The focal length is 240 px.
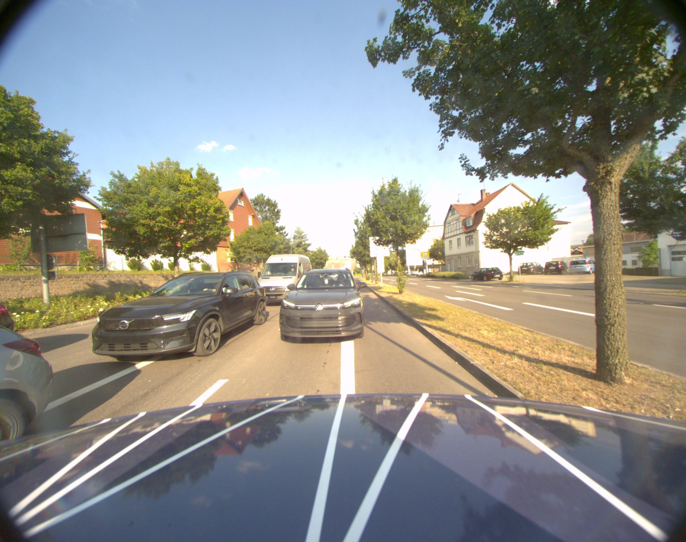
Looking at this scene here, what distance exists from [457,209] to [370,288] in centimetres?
2577

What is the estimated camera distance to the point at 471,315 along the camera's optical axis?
7671mm

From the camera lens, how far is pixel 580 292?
13.7m

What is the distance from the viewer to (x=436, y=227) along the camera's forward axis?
245ft

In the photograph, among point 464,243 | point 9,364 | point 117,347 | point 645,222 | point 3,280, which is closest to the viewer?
point 9,364

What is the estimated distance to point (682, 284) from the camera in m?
14.3

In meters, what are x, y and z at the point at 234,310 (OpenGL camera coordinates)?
(-2.59, -0.86, -5.65)

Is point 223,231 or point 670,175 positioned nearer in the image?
point 670,175

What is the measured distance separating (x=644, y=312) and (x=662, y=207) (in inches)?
258

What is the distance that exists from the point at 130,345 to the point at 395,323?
6183 mm

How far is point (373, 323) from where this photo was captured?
7528 mm

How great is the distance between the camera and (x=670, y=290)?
41.3ft

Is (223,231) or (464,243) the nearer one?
(223,231)

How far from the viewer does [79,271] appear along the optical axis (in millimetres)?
18767

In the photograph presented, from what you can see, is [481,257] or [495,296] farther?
[481,257]

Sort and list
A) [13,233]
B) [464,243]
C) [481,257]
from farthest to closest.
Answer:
1. [464,243]
2. [481,257]
3. [13,233]

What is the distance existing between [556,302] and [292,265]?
1224 cm

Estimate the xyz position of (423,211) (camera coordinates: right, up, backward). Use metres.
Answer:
(4.29, 3.36, -13.03)

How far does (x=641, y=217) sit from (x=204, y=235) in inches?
954

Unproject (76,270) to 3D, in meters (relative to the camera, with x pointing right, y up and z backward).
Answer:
(-20.94, 0.29, -18.84)

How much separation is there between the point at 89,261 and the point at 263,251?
13.2m

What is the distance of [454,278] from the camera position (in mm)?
32949

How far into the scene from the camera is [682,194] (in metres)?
10.8
